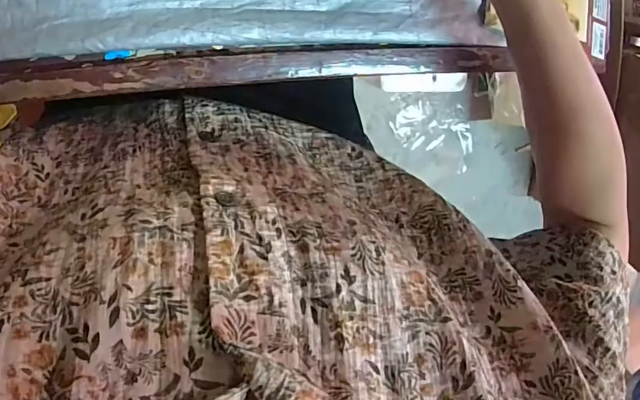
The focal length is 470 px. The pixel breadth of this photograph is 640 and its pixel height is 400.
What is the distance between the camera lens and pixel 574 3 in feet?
1.247

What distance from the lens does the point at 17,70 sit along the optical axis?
268mm

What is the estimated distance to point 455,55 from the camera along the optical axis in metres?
0.361

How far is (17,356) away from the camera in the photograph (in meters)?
0.157

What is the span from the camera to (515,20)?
0.909 ft

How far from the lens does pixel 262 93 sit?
0.516 metres

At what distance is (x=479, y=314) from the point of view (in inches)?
11.01

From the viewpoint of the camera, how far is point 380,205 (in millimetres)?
341

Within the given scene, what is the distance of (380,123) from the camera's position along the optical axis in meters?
1.232
